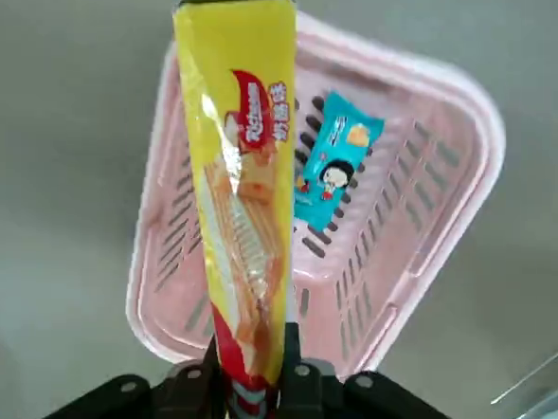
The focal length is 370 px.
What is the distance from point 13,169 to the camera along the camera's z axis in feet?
1.41

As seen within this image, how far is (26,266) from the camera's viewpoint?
48.9cm

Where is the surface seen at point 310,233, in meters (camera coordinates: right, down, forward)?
(0.035, 0.027, 0.409)

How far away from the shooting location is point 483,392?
0.47m

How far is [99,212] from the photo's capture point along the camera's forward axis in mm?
437

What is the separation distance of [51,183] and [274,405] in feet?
1.39

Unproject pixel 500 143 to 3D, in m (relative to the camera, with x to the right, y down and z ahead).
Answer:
(0.120, -0.036, 0.197)

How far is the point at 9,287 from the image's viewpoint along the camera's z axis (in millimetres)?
510

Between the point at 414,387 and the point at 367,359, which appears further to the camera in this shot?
the point at 414,387

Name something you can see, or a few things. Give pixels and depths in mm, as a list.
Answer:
- pink basket (407, 102): 326 mm

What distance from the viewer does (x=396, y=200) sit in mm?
312

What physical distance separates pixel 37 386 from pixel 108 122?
48.1cm

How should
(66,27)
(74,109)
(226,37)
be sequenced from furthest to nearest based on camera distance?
(74,109), (66,27), (226,37)

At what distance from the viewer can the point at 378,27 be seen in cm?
31.7

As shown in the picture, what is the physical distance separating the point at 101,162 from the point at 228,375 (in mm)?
365

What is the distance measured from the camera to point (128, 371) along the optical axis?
0.55 metres

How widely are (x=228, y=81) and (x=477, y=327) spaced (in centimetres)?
46.0

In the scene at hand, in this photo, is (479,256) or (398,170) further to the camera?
(479,256)
